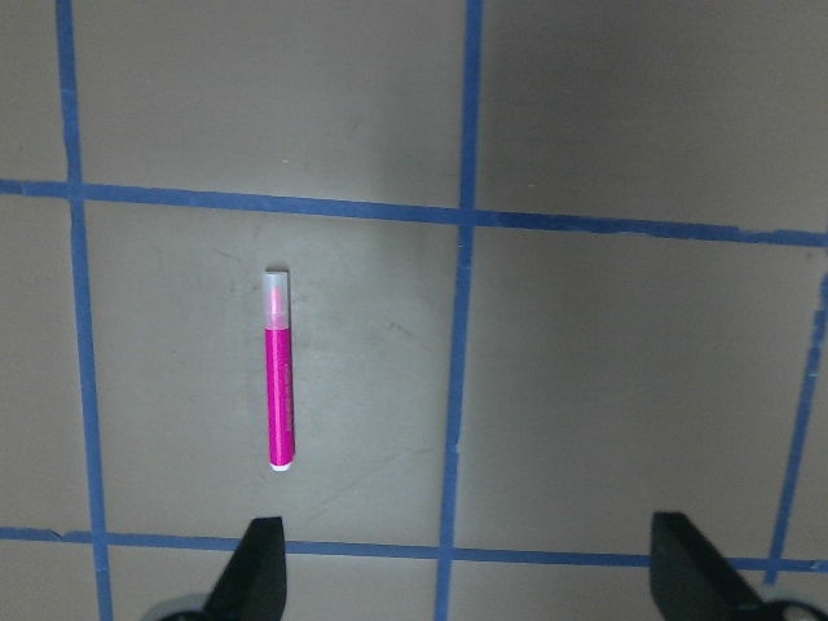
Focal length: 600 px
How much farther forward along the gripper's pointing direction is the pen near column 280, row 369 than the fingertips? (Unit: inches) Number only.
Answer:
9.2
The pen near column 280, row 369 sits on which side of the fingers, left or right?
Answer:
left
